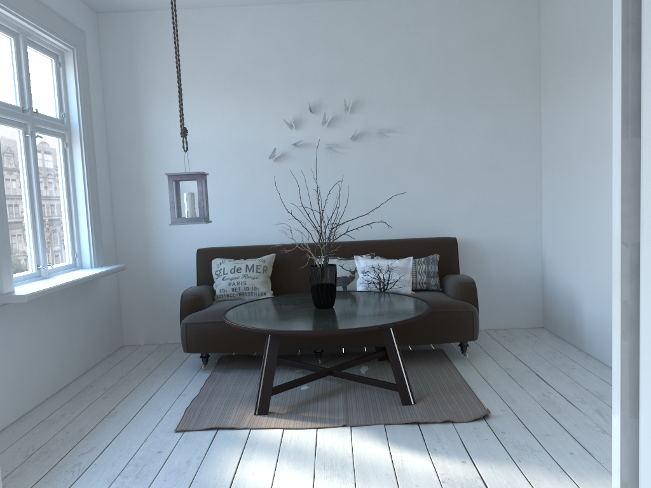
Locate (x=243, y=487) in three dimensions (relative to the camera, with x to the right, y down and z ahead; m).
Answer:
(-0.34, 0.97, 2.35)

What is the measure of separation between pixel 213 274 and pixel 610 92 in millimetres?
3088

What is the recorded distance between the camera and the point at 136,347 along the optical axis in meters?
4.84

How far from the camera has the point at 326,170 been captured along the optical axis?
477 centimetres

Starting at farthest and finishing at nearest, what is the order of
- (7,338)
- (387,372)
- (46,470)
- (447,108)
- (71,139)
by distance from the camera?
(447,108)
(71,139)
(387,372)
(7,338)
(46,470)

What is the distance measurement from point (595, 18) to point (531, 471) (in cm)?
295

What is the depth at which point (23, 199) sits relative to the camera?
3567mm

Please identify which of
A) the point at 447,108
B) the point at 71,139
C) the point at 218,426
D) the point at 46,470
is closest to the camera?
the point at 46,470

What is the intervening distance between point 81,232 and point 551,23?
396 centimetres

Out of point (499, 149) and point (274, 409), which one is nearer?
point (274, 409)

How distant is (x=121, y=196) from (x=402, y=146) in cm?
242

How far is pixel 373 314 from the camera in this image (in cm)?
331

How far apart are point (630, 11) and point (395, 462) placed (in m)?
2.02

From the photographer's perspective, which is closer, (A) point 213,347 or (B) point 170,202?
(B) point 170,202

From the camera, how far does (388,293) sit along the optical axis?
3992 millimetres

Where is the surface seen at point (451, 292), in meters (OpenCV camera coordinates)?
(0.93, 0.28, 4.17)

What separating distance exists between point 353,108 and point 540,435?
3012 mm

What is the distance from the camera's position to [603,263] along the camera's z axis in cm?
374

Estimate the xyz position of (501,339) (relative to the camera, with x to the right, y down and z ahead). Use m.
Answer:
(1.42, 0.69, 4.53)

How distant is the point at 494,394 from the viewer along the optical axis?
3.29 m

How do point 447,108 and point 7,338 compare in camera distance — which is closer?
point 7,338

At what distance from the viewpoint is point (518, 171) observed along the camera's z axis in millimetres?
4763

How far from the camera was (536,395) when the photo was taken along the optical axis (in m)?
3.26
